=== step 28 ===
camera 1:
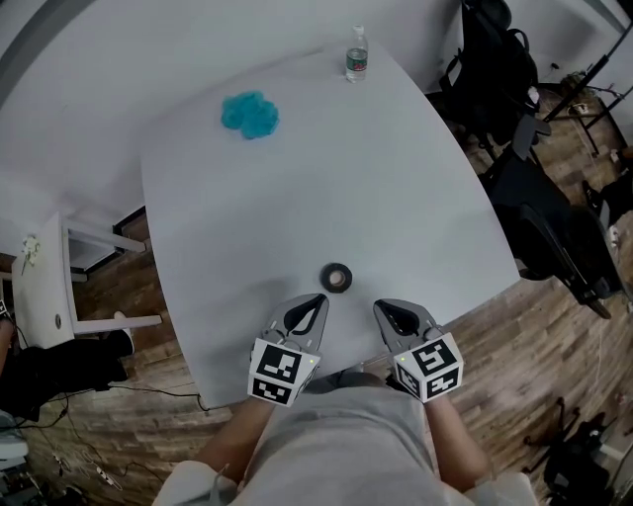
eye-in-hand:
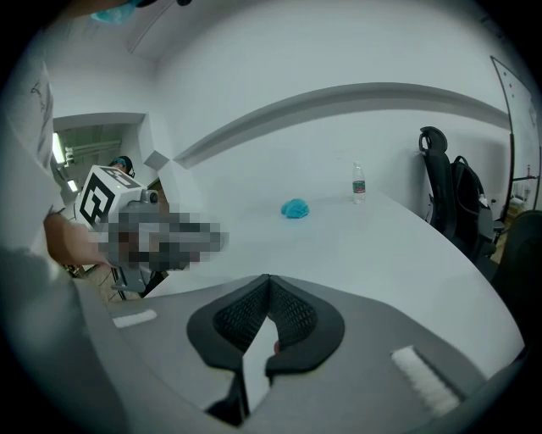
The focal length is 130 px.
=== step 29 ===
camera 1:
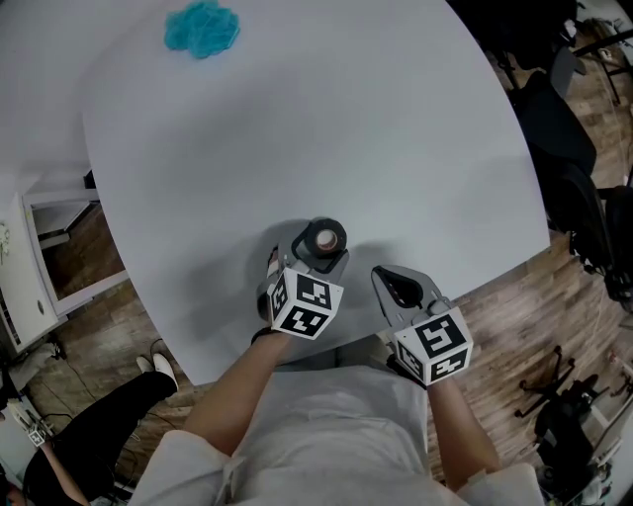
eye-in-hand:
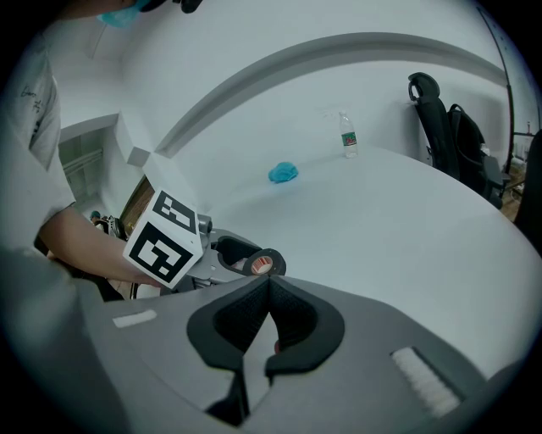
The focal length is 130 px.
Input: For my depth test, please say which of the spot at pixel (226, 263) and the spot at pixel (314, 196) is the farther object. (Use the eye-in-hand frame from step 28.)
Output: The spot at pixel (314, 196).
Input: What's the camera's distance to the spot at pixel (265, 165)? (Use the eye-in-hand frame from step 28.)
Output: 102.0 centimetres.
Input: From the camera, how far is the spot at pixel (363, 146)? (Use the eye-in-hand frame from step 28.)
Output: 74.1 centimetres.
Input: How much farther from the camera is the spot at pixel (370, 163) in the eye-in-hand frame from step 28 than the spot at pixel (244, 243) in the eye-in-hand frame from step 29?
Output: 53.5 centimetres.
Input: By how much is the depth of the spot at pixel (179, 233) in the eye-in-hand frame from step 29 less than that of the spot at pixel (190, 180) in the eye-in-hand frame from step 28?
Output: 125.7 centimetres.
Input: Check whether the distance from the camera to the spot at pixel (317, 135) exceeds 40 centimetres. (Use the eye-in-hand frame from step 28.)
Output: Yes.
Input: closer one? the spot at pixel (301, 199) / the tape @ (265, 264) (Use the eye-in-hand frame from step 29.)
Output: The tape @ (265, 264).
